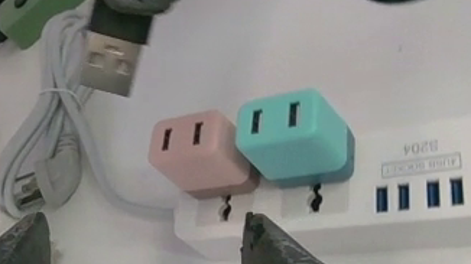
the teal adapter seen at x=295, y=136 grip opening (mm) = 52
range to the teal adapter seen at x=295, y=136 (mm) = 262
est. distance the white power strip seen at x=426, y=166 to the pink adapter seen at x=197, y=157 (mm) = 101
